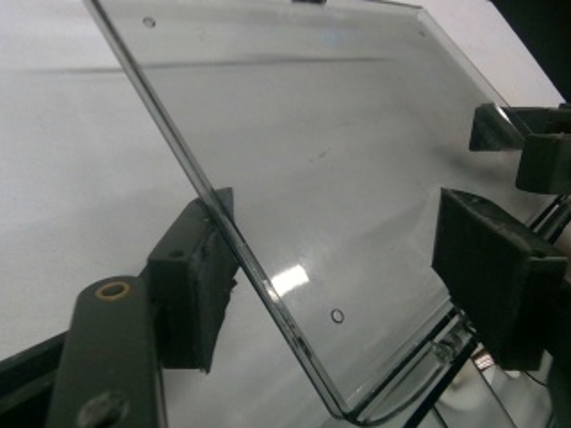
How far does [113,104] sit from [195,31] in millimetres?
55

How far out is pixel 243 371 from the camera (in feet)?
0.34

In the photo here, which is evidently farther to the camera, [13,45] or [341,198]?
[341,198]

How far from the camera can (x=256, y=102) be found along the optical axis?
15.6 centimetres

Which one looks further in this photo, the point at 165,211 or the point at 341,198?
the point at 341,198

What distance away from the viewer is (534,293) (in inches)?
2.54

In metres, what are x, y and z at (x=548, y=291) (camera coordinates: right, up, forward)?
(0.045, -0.013, 0.064)

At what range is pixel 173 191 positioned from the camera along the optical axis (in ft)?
0.39

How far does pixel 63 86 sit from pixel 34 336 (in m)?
0.07

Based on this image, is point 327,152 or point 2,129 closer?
point 2,129

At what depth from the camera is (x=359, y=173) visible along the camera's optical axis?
6.63 inches

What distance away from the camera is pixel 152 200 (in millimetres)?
114

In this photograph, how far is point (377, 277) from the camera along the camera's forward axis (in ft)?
0.44

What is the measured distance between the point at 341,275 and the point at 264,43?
11.5 centimetres

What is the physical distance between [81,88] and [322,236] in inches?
3.54

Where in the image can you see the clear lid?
[320,170]

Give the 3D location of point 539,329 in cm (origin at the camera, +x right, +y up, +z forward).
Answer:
(4.4, -2.0, 6.5)

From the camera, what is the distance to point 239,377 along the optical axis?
0.10 metres
